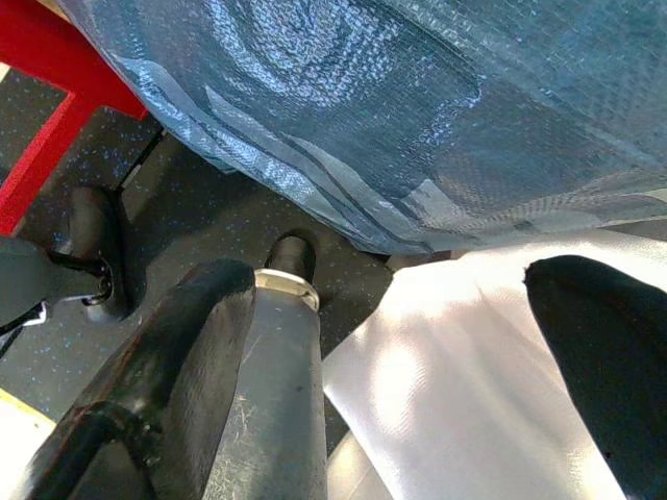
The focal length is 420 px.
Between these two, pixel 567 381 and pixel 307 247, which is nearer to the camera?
pixel 567 381

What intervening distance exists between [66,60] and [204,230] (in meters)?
0.271

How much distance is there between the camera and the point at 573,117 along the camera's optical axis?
123 mm

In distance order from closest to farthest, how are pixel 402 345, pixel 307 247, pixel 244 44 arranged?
1. pixel 244 44
2. pixel 402 345
3. pixel 307 247

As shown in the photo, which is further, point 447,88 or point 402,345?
point 402,345

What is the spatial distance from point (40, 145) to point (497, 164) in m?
0.509

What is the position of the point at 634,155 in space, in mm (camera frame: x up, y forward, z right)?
(27, 129, 92)

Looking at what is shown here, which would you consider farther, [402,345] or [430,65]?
[402,345]

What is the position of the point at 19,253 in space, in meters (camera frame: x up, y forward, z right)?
(-0.008, 0.398, -0.299)

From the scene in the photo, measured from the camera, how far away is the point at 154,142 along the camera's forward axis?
23.64 inches

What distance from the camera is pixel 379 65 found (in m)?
0.139

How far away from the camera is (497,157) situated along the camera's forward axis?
156mm

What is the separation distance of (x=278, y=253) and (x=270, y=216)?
57 mm

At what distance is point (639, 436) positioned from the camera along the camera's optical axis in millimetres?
68

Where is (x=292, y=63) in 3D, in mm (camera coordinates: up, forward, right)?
(69, 160, -16)

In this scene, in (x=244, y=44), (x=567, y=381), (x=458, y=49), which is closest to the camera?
(x=567, y=381)

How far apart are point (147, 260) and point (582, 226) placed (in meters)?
0.570

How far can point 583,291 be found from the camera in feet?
0.267

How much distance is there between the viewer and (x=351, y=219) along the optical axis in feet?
1.067

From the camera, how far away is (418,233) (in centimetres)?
26.6

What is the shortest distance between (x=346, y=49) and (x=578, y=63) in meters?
0.069

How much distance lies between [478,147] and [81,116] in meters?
0.486

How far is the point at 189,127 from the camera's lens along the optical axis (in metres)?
0.319
